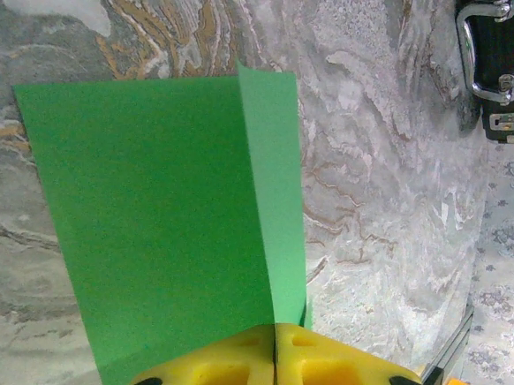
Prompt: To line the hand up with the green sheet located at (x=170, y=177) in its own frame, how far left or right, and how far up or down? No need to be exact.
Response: 1 in to the left; 2 in up.

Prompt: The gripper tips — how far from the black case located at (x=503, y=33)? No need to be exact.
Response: 13 in.

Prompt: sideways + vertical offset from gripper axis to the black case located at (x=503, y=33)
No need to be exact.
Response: 7 in to the right; 3 in up.

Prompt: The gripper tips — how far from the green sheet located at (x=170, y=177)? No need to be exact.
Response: 2 in.

